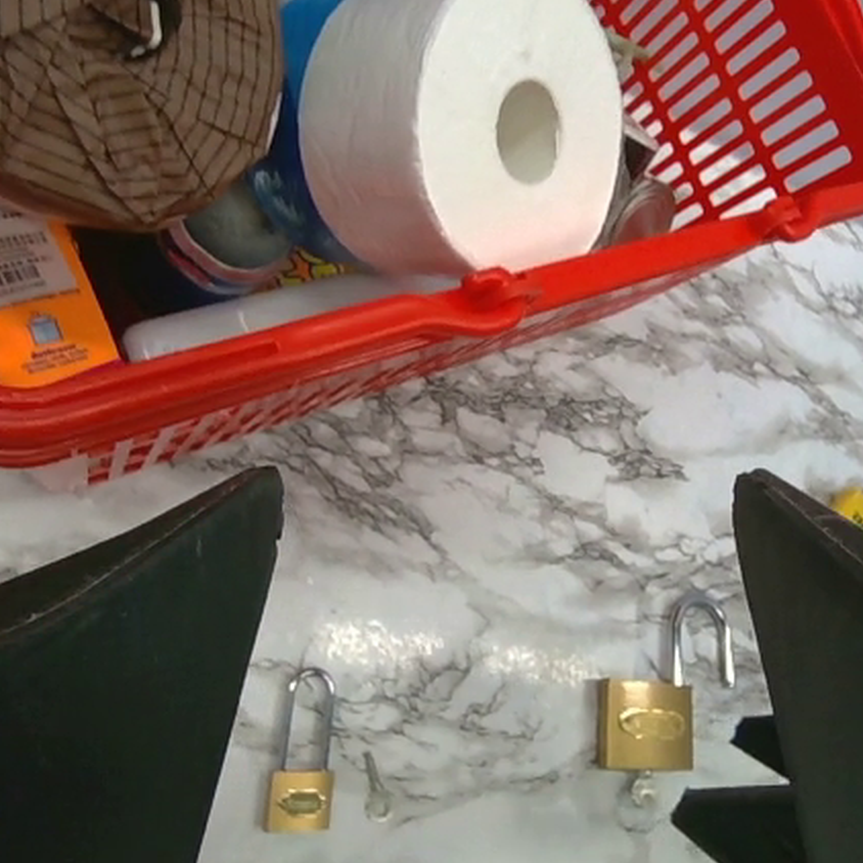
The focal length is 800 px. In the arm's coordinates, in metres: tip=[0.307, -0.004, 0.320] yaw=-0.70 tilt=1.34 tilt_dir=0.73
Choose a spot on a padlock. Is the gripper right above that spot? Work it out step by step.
Padlock: pixel (299, 806)
Spot straight below the gripper: (208, 646)
Offset right in the image: about 0.051 m
Offset up in the image: about -0.071 m
Image right, in the arm's axes = (cos(yaw), sin(yaw)) = (cos(-0.70), sin(-0.70)) = (0.765, -0.644)
Image up, in the arm's axes = (-sin(yaw), cos(yaw)) = (0.644, 0.765)
Move = offset right * image right + offset up * image up = 0.051 * (0.765, -0.644) + (-0.071) * (0.644, 0.765) = (-0.007, -0.087) m
New position = tip + move = (0.307, -0.004) + (-0.007, -0.087) = (0.300, -0.091) m
Distance to move = sqrt((-0.007)^2 + (-0.087)^2) = 0.087 m
Lined up (within 0.02 m)? 0.087 >= 0.02, so no
